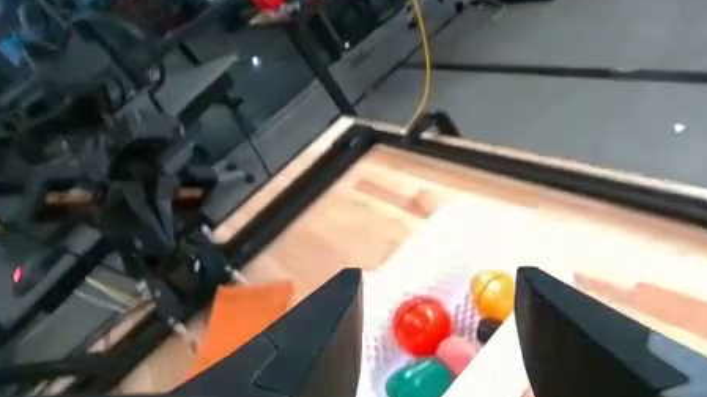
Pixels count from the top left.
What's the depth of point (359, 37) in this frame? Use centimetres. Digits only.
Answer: 437.6
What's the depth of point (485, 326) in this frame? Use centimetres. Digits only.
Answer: 44.2
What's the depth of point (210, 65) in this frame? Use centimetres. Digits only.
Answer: 144.0
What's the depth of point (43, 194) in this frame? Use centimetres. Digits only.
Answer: 50.7
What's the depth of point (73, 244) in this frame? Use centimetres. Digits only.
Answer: 110.8
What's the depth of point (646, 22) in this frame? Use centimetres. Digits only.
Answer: 231.3
